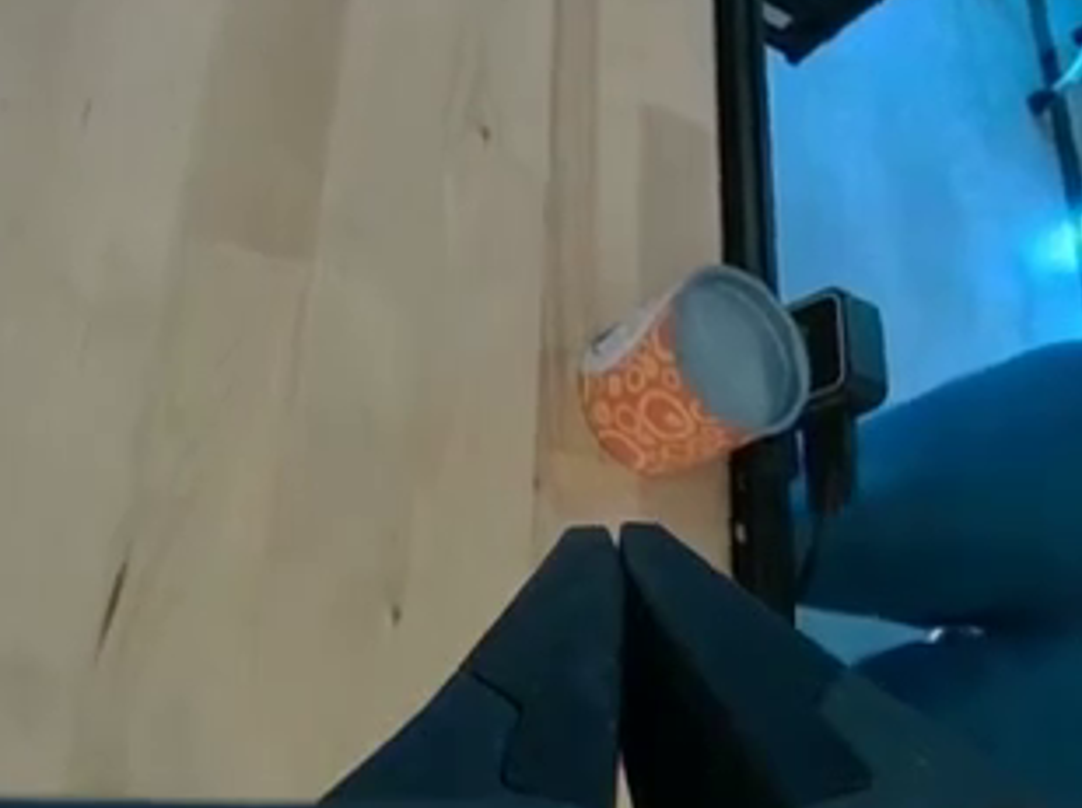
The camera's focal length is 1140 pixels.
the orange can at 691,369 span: 8.6 cm
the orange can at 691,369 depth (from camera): 39.9 cm
